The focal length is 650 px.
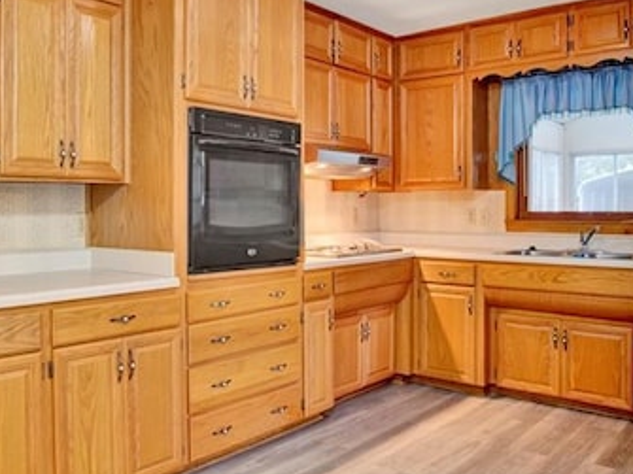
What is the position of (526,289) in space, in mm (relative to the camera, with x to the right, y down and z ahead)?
(1243, 316, 4180)

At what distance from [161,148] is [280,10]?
1058mm

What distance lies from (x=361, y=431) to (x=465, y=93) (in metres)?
2.41

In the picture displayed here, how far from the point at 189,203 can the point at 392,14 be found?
86.4 inches

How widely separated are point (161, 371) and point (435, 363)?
232 centimetres

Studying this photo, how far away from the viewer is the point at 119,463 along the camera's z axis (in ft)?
8.32

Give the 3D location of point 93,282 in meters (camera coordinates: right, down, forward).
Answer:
(-0.91, 0.19, 2.55)

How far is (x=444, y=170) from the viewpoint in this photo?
15.5 feet

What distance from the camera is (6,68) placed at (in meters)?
2.44

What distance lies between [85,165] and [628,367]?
315cm

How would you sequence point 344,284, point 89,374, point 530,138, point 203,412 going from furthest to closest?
1. point 530,138
2. point 344,284
3. point 203,412
4. point 89,374

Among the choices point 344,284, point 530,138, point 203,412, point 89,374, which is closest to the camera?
point 89,374

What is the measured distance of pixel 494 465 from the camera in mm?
3227

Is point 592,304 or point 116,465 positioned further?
point 592,304

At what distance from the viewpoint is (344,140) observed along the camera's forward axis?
171 inches

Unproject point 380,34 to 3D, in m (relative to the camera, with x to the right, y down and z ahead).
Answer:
(0.44, -1.44, 4.70)

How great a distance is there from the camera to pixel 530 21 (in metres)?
4.39

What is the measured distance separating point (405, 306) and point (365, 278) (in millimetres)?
623

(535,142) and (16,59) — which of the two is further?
(535,142)

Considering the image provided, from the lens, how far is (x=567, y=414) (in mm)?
4073

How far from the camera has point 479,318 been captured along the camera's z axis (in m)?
4.33

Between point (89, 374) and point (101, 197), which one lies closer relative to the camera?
point (89, 374)

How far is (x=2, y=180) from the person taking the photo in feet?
8.17
